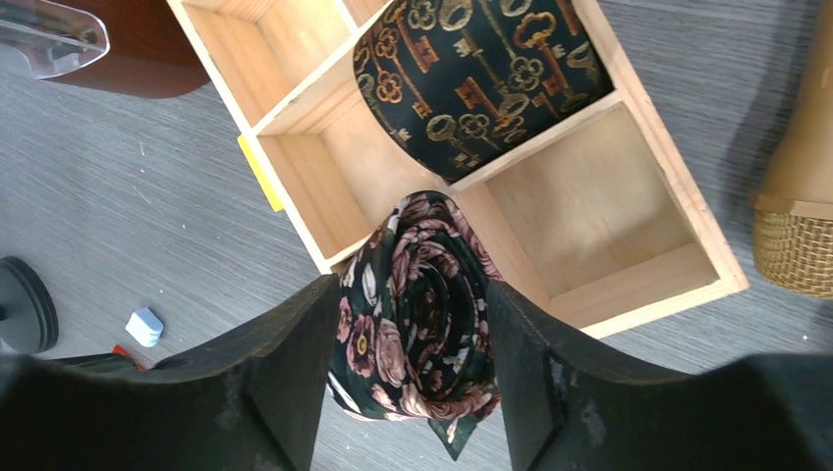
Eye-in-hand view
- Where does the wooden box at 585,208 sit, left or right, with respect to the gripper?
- The wooden box at 585,208? right.
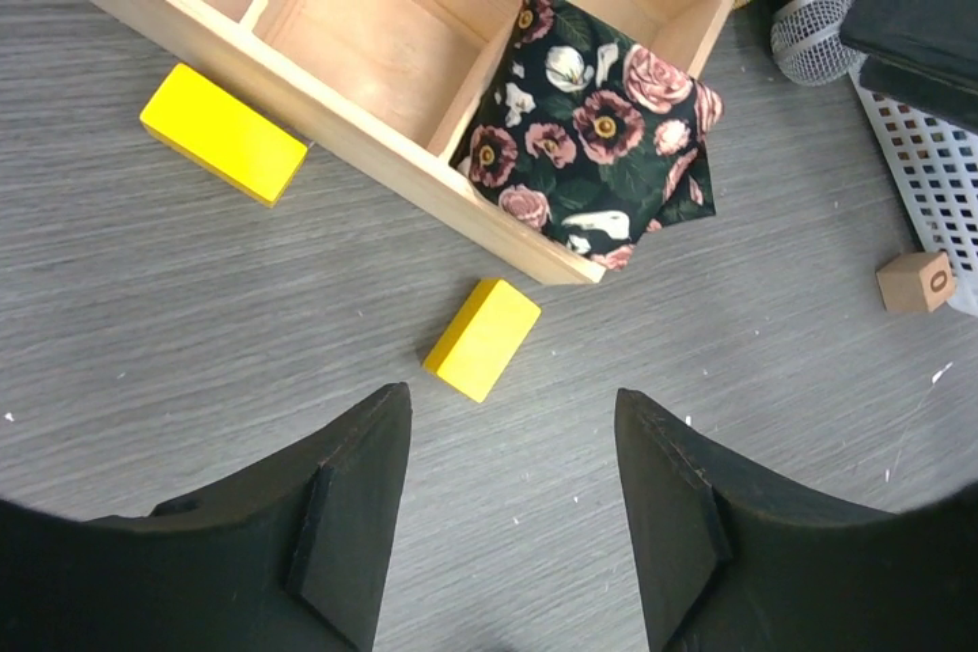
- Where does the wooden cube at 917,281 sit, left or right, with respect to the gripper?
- The wooden cube at 917,281? right.
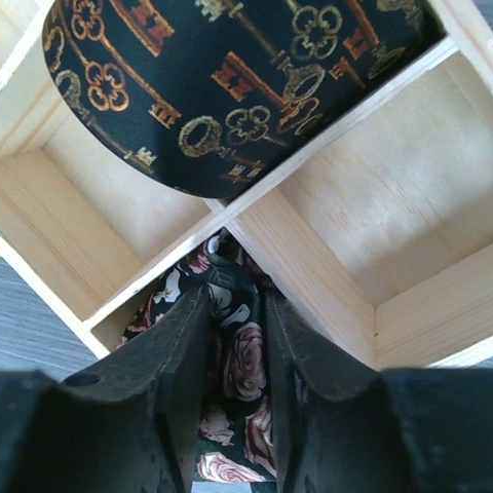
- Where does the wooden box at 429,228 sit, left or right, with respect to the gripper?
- The wooden box at 429,228? right.
